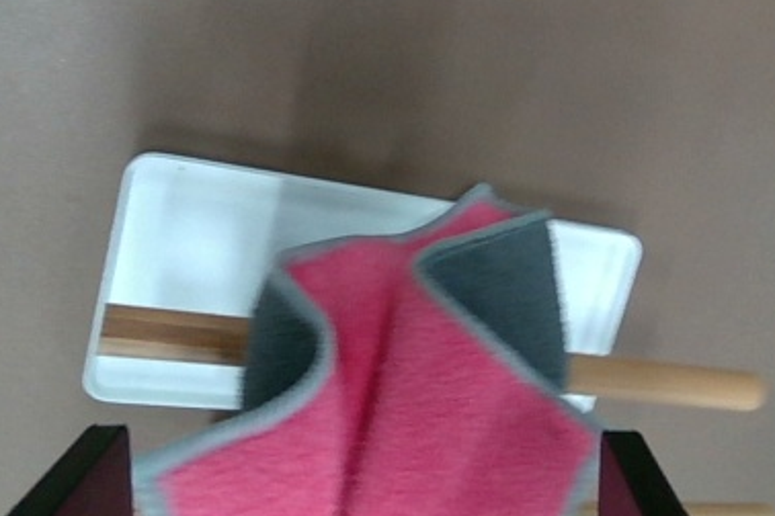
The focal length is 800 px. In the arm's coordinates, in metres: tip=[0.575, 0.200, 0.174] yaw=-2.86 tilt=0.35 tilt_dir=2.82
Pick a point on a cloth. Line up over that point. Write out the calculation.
Cloth: at (374, 447)
Going straight down, the gripper lands at: (319, 316)
Gap right in the image ~ 0.011 m
Gap up in the image ~ -0.034 m
Image right, in the arm's axes = (cos(yaw), sin(yaw)) = (cos(-2.86), sin(-2.86)) = (-0.961, -0.278)
Image up, in the arm's axes = (-sin(yaw), cos(yaw)) = (0.278, -0.961)
Move = gap right * image right + gap up * image up = 0.011 * (-0.961, -0.278) + (-0.034) * (0.278, -0.961) = (-0.020, 0.030) m
New position = tip + move = (0.575, 0.200) + (-0.020, 0.030) = (0.555, 0.230) m
Distance to move = sqrt((-0.020)**2 + 0.030**2) = 0.036 m
Lined up already (within 0.02 m)? 0.036 >= 0.02, so no
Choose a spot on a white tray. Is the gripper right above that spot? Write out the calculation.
White tray: at (189, 242)
Going straight down, the gripper lands at: (319, 316)
Gap right in the image ~ -0.034 m
Gap up in the image ~ -0.023 m (measured parallel to the ground, though from here the point appears above the landing spot)
Image right, in the arm's axes = (cos(yaw), sin(yaw)) = (cos(-2.86), sin(-2.86)) = (-0.961, -0.278)
Image up, in the arm's axes = (-sin(yaw), cos(yaw)) = (0.278, -0.961)
Move = gap right * image right + gap up * image up = -0.034 * (-0.961, -0.278) + (-0.023) * (0.278, -0.961) = (0.026, 0.032) m
New position = tip + move = (0.575, 0.200) + (0.026, 0.032) = (0.601, 0.232) m
Distance to move = sqrt(0.026**2 + 0.032**2) = 0.041 m
Lined up (within 0.02 m)? 0.041 >= 0.02, so no
